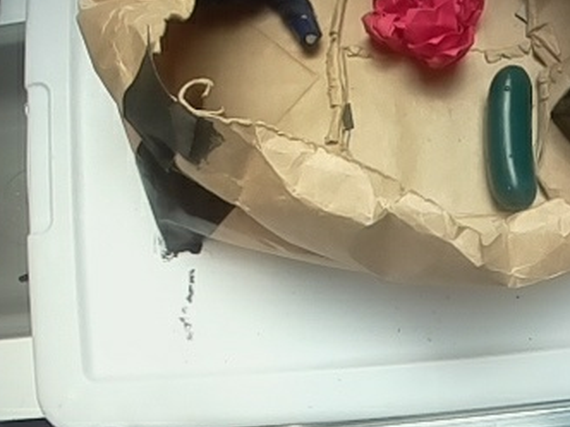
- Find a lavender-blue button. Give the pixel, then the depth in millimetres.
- No lavender-blue button visible
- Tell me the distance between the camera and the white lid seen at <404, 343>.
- 280 millimetres
